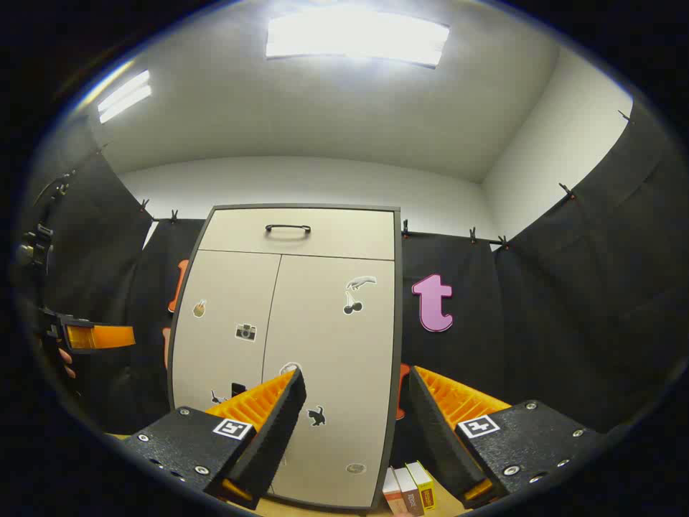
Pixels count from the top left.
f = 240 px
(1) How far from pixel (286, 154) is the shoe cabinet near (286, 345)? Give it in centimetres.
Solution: about 242.6 cm
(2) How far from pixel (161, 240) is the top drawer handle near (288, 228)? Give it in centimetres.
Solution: about 105.7 cm
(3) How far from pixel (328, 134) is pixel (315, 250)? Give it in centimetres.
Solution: about 196.2 cm
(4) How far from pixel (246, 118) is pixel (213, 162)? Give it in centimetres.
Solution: about 76.2 cm
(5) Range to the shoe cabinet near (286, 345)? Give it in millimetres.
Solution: about 438 mm
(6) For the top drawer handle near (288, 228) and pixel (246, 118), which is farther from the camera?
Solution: pixel (246, 118)
